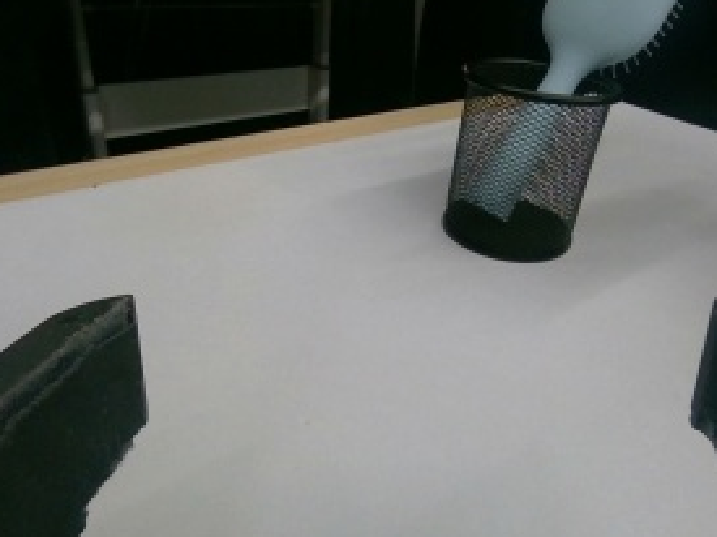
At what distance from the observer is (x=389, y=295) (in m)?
0.301

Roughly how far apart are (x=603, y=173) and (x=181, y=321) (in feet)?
1.223

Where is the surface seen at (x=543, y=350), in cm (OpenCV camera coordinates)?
(9.0, 4.0, 27.2)

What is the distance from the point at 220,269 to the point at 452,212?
14.6cm

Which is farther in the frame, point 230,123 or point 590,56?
point 230,123

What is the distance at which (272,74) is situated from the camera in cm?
189.1

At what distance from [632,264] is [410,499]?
0.762 ft

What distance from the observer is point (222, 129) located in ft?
6.547

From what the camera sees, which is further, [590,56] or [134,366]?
[590,56]

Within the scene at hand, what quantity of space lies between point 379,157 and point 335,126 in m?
0.143

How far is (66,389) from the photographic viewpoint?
6.6 centimetres

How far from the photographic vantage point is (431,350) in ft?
0.873

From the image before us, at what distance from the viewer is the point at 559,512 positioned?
19.8cm

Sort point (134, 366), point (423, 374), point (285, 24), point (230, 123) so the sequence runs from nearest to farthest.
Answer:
point (134, 366), point (423, 374), point (285, 24), point (230, 123)

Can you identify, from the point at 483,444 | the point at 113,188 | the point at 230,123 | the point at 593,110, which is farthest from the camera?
the point at 230,123

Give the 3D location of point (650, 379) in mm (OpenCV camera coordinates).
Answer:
(137, 52, 262)

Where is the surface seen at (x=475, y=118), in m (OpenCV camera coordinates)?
(0.066, -0.084, 0.317)

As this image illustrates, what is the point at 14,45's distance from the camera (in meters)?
1.209

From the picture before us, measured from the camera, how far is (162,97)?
172.1cm

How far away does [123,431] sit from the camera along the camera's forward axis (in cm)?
7.8

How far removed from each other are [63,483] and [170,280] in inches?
9.55

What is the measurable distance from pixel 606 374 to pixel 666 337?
5.4 centimetres
